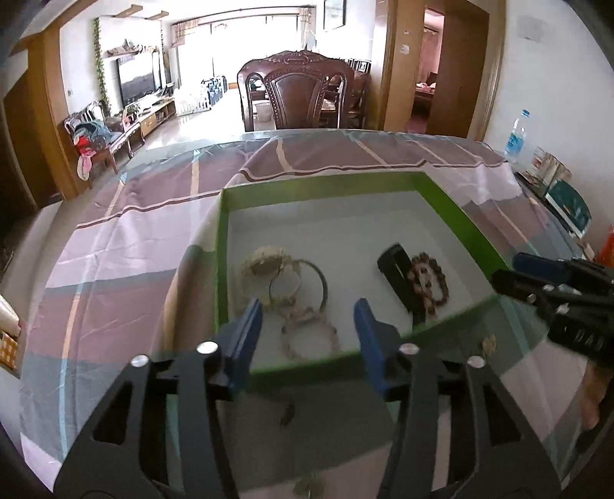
Q: What is the depth value of the green-walled box near (326, 184) (millimeters)? Just the number.
A: 286
Q: How much distance separates the camera from the carved wooden chair near (297, 92) (millimeters)? Just the number.
A: 774
Q: Check whether the distance from the camera to the spot at pixel (137, 105) exceeds 6000 millimeters.
A: no
